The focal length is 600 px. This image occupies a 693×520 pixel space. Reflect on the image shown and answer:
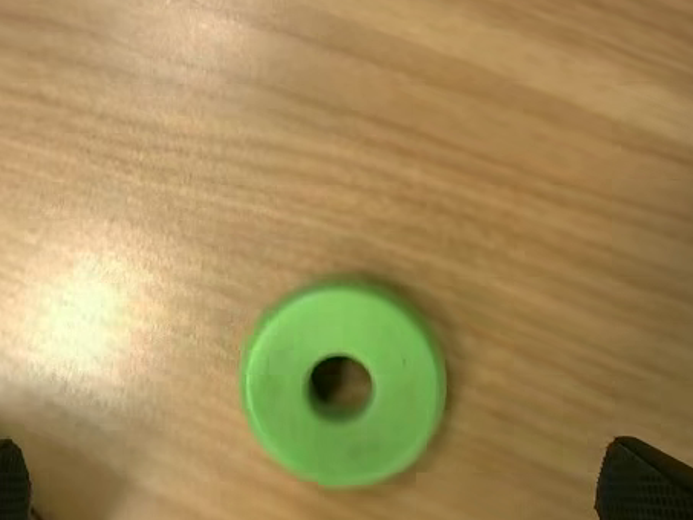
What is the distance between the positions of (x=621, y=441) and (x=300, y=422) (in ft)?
0.251

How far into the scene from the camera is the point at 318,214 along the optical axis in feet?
0.548

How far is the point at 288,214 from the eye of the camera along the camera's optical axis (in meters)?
0.167

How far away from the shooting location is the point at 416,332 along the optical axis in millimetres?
146

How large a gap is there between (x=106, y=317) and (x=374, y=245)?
0.079m

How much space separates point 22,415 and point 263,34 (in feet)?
0.429

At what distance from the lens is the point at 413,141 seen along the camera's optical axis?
167 millimetres

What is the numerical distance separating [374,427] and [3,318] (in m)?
0.112

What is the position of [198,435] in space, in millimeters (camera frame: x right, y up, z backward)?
(-42, -50, -166)

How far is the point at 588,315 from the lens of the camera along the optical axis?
0.166m

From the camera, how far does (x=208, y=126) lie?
168mm

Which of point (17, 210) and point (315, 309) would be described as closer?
point (315, 309)

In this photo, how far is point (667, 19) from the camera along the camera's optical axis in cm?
16.7

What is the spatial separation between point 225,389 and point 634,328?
0.372ft

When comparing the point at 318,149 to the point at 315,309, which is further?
the point at 318,149

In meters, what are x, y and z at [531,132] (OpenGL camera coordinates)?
(0.051, 0.035, -0.167)

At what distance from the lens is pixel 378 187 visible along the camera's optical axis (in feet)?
0.548

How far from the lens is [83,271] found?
167mm

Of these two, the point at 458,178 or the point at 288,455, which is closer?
the point at 288,455

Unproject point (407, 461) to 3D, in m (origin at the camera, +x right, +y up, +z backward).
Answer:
(0.015, -0.049, -0.146)

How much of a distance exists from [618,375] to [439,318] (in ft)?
0.165
